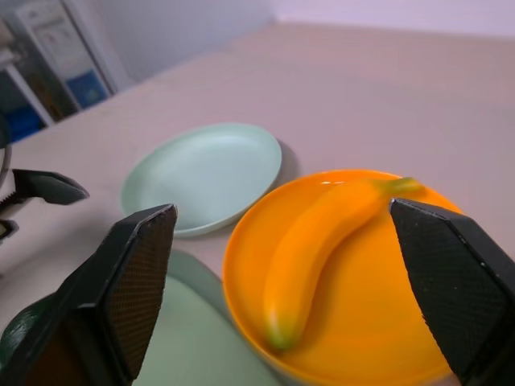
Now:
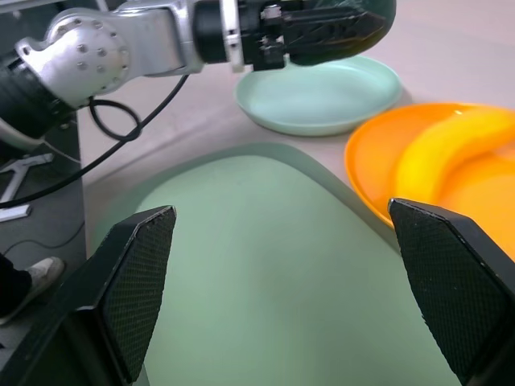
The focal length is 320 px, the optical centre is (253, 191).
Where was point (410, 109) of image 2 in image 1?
[290, 187]
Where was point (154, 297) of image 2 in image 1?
on the gripper
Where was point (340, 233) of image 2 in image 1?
[219, 369]
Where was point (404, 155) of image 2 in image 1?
[273, 261]
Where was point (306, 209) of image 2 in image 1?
[185, 341]
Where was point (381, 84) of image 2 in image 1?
[267, 155]
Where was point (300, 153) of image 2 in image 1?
[184, 262]
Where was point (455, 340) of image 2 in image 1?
on the gripper
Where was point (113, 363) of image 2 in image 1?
on the gripper
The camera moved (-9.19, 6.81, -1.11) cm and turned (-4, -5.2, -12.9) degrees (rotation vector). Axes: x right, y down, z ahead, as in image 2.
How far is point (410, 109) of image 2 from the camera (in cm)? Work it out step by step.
Same point in image 1: (290, 187)
Lens distortion: small
With the camera's turn undone = (290, 187) rotated by (4, 5.2, 12.9) degrees = (322, 176)
Parallax in x = 322 − 410 = -88 px
Pixels from centre = 322 − 253 = 69 px
Depth = (focal length × move right − pixels from centre × move ahead) ÷ parallax = (320 × (-9.19) − 69 × (-1.11)) ÷ (-88) = (-2940.8 − (-76.59)) ÷ (-88) = -2864.21 ÷ (-88) = 32.5 cm
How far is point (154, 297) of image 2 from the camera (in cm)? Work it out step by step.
Same point in image 1: it moves with the camera, so can't triangulate
Estimated depth ≈ 8.0 cm
